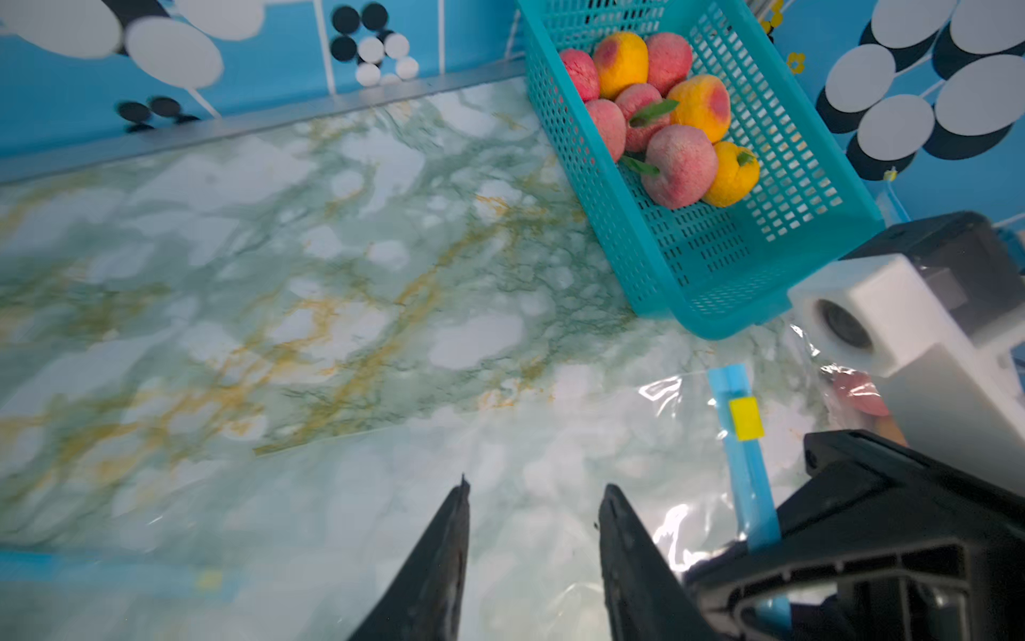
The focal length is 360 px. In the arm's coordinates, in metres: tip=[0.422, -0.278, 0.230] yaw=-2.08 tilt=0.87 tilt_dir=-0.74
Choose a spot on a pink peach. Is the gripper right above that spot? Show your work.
Pink peach: at (681, 152)
Spot straight below the gripper: (461, 467)
Gap right in the picture ≈ 0.186 m
Gap up in the picture ≈ 0.263 m
Picture right, in the arm's axes = (cos(yaw), sin(yaw)) = (cos(-2.08), sin(-2.08)) = (-0.487, -0.873)
Picture up, in the arm's axes = (-sin(yaw), cos(yaw)) = (0.873, -0.487)
Move = gap right * picture right + gap up * picture up = 0.186 * (-0.487, -0.873) + 0.263 * (0.873, -0.487) = (0.139, -0.290) m
Target = tip + move = (0.422, -0.278) + (0.139, -0.290) = (0.561, -0.568) m
Length of the move = sqrt(0.139^2 + (-0.290)^2) = 0.322 m
Lined up (within 0.02 m)? 0.322 >= 0.02, so no
